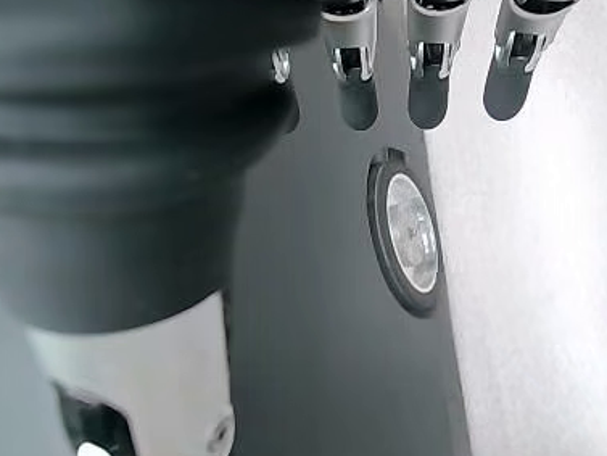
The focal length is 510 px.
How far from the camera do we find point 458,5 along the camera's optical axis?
5.51 inches

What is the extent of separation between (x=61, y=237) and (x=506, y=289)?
0.58 m

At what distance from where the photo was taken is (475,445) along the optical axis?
1.814ft

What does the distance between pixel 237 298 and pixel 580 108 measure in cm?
49.2

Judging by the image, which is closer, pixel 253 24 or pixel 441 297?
pixel 253 24

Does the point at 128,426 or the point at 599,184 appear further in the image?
the point at 599,184

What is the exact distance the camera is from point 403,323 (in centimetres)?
48.3

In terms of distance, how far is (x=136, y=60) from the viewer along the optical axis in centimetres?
5.1

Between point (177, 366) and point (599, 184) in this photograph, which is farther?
point (599, 184)

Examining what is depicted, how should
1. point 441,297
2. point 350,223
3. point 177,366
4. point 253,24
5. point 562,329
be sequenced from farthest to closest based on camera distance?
point 441,297 → point 562,329 → point 350,223 → point 177,366 → point 253,24

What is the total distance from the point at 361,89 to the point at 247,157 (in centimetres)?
13.0

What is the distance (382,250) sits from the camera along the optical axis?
477 millimetres

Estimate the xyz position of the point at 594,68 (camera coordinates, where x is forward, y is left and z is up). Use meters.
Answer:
(0.573, -0.343, 0.188)

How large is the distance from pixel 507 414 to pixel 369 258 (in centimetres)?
26.5

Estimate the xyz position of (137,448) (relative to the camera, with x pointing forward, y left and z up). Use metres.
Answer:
(0.082, 0.025, -0.034)

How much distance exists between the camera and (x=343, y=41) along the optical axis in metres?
0.16

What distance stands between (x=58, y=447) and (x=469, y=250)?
1.537ft

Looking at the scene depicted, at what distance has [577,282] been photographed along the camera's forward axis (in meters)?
0.53

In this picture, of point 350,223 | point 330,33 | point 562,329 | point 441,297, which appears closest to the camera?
point 330,33

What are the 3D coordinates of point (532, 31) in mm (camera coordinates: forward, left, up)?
(132, -61, 53)

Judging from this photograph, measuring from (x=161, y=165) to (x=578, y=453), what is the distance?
589 millimetres

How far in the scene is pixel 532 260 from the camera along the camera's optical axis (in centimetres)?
56.4

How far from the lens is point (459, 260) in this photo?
61.0 cm
